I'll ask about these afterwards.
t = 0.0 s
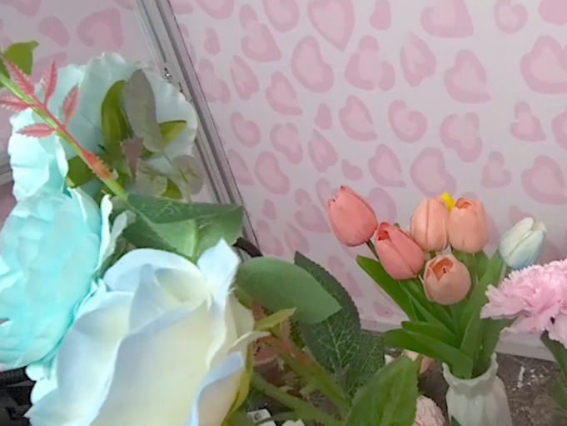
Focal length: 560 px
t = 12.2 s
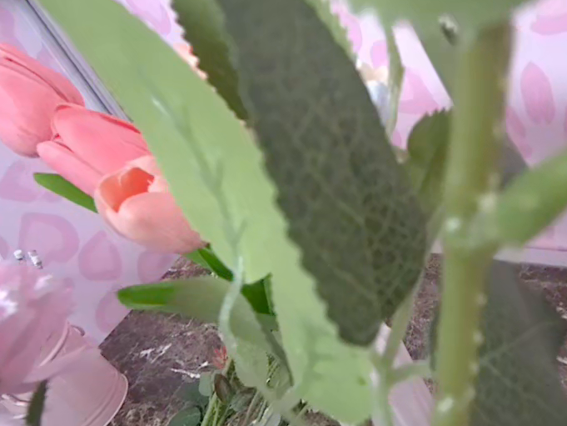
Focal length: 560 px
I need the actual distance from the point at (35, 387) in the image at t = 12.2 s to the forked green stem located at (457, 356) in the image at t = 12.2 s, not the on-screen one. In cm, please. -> The actual distance between the point at (35, 387) in the image at t = 12.2 s and the forked green stem located at (457, 356) in the image at t = 12.2 s is close to 12.2 centimeters.
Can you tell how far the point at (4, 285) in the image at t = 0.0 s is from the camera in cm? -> The point at (4, 285) in the image at t = 0.0 s is at a depth of 21.2 centimeters.
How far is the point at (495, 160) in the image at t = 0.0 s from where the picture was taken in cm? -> The point at (495, 160) in the image at t = 0.0 s sits 67.6 centimeters from the camera.
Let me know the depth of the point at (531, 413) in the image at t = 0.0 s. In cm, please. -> Looking through the camera, the point at (531, 413) in the image at t = 0.0 s is about 63.7 centimeters away.
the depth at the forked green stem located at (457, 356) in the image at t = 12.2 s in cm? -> The estimated depth of the forked green stem located at (457, 356) in the image at t = 12.2 s from the camera is 6.4 centimeters.
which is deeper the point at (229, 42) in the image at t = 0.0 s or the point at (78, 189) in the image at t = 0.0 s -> Between the point at (229, 42) in the image at t = 0.0 s and the point at (78, 189) in the image at t = 0.0 s, the one lying at greater depth is the point at (229, 42) in the image at t = 0.0 s.
